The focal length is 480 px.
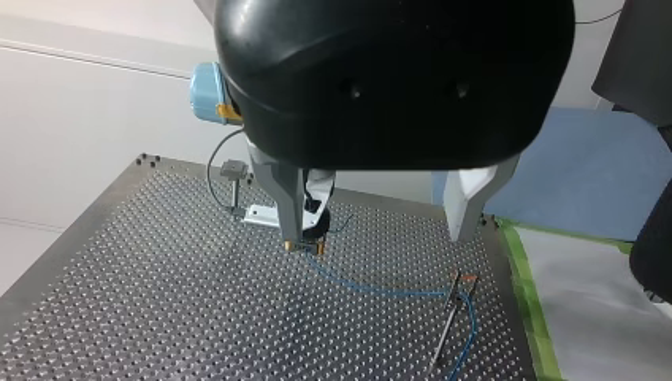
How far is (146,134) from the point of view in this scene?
156.8cm

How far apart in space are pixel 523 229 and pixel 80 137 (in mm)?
1399

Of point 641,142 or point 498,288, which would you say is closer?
point 498,288

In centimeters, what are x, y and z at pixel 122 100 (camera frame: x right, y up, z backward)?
(-68.4, 32.7, -151.2)

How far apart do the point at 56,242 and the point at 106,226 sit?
0.272ft

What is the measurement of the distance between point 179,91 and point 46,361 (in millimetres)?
1034

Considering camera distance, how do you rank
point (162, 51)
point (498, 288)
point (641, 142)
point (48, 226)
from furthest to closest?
point (48, 226)
point (162, 51)
point (641, 142)
point (498, 288)

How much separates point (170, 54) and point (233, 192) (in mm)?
838

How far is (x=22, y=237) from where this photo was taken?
1.780 metres

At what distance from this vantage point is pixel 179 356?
65.0 centimetres

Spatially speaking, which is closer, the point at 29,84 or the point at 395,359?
the point at 395,359

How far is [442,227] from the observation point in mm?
1028

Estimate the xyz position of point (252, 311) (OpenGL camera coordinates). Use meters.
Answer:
(-0.136, -0.163, -0.738)

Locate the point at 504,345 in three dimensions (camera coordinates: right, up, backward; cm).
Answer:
(25.8, -22.1, -76.4)

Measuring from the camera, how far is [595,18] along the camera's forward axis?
1.450 metres

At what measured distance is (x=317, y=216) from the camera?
64.3cm

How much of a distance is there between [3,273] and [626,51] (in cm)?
209.8

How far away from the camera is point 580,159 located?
1.279 m

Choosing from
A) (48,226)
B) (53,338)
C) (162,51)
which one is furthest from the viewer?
(48,226)

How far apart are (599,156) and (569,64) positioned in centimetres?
40.2

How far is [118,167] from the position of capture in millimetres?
1647

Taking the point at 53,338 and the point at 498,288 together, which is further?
the point at 498,288

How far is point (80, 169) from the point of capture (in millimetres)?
1665
